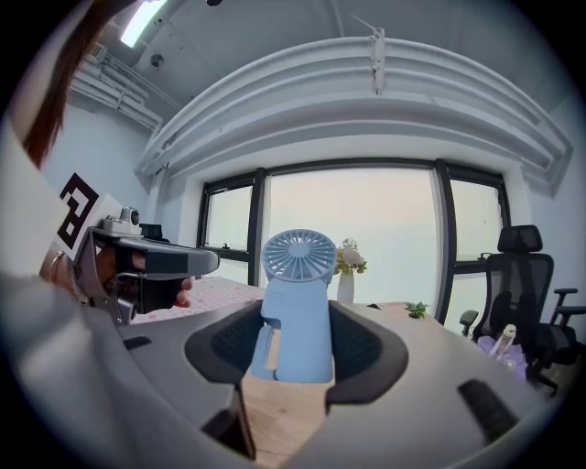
For the light blue hand-held fan @ (298,315) and the point at (351,125), which is farther from the camera?
Answer:
point at (351,125)
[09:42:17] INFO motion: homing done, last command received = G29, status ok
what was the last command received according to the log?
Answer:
the last command received was G29.
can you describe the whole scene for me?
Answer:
a small light blue hand-held fan sits between the dark jaws of a gripper, over a wooden surface. on the left, a hand is holding another gripper-like device with a black and white marker near it. behind them are wide windows, a vase of flowers and a black office chair, with white pipes running up near the ceiling.
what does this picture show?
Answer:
it shows a gripper's view of a small hand-held fan in a room with big windows and an office chair.
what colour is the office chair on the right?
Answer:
the office chair is black.
